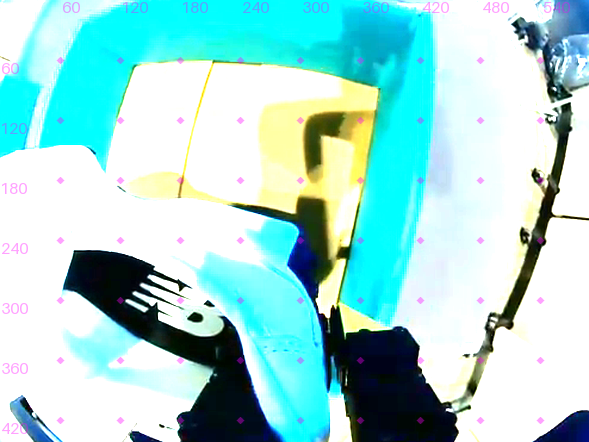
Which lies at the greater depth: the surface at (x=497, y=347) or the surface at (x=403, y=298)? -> The surface at (x=497, y=347) lies farther out.
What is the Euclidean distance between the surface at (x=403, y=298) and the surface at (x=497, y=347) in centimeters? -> ~126.1 centimeters
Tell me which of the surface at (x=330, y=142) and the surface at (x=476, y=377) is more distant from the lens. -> The farther one is the surface at (x=476, y=377).
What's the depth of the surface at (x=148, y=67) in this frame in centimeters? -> Its depth is about 27.6 centimeters.
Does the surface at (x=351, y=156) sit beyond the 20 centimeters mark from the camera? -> Yes.
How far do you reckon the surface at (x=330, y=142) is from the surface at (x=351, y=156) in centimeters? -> I get 2.8 centimeters.
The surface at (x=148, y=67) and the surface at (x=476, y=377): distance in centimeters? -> My estimate is 201.8 centimeters.
